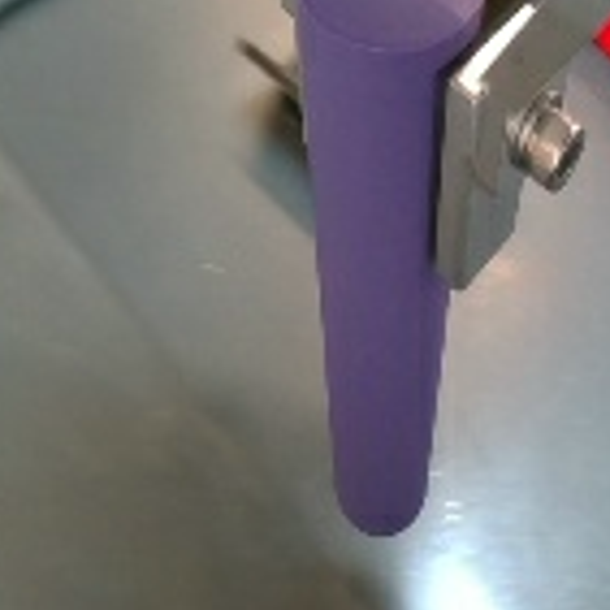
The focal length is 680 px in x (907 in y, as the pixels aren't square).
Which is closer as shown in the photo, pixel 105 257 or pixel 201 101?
pixel 105 257

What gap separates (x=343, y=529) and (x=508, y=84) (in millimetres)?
204

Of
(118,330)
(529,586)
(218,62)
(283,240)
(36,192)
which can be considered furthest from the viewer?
(218,62)

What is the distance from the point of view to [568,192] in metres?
0.363

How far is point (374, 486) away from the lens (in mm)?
207

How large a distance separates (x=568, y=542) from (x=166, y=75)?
31.2 cm

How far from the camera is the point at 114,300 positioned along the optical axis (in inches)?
13.32

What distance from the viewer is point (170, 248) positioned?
1.205 feet

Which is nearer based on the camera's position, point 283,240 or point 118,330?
point 118,330

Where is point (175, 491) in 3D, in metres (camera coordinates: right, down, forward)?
(-0.047, 0.052, 0.255)

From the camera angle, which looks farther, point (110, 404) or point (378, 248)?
point (110, 404)

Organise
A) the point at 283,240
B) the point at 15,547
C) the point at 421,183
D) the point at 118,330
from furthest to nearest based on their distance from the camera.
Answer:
1. the point at 283,240
2. the point at 118,330
3. the point at 15,547
4. the point at 421,183

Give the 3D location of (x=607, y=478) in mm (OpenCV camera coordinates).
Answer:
(134, 58, 286)

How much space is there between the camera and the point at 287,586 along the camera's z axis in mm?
248

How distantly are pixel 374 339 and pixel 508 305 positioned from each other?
19.2 cm

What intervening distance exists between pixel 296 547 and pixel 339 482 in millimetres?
54

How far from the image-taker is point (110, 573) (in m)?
0.213

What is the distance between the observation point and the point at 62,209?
1.267 ft

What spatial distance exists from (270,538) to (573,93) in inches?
10.97

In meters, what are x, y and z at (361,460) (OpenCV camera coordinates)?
(0.017, 0.035, 0.200)

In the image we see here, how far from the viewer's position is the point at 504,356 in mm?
319

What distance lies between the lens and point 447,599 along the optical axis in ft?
0.885

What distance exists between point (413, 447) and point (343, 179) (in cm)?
8.1
